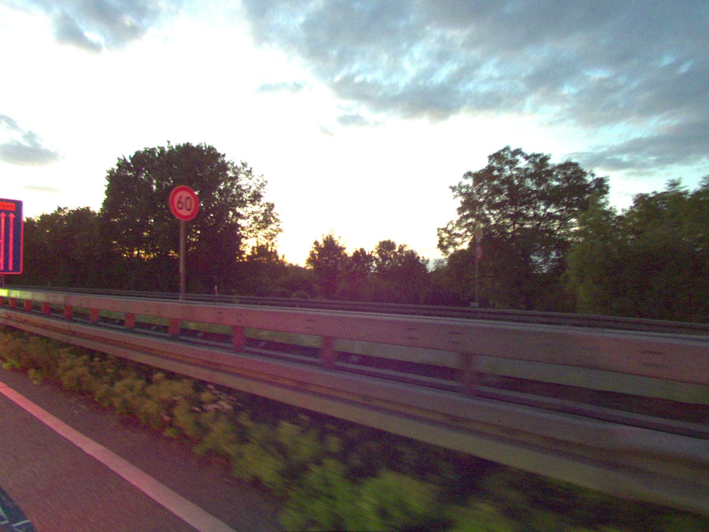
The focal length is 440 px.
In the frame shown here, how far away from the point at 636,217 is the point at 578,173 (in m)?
19.1

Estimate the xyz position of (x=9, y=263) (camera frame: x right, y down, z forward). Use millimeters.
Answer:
(-15380, -119, 19079)

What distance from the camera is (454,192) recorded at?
32.9m

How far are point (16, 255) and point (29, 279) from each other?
4859 centimetres

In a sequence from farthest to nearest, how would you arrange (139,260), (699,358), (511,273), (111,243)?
(111,243), (139,260), (511,273), (699,358)

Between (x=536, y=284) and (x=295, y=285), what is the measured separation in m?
35.4

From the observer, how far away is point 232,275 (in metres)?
32.5

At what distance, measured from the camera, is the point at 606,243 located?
16.7m

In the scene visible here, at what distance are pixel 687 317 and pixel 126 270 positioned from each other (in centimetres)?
4051

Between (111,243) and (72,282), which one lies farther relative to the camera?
(72,282)

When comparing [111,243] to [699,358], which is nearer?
[699,358]

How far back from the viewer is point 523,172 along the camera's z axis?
31901mm

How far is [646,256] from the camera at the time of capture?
53.2 ft

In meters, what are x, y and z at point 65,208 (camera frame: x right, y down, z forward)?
(-33.22, -6.43, 49.44)

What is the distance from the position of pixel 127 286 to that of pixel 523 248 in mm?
32844

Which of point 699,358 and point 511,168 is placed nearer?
point 699,358

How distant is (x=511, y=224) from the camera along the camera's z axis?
30851 millimetres

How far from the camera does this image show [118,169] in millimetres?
34457

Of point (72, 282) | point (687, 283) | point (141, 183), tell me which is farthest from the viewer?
point (72, 282)

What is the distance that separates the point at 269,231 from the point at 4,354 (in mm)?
28699

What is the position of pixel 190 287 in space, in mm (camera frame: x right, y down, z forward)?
(-12418, 1600, 32897)

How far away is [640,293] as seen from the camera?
1578 cm

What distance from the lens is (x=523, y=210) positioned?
30902 millimetres
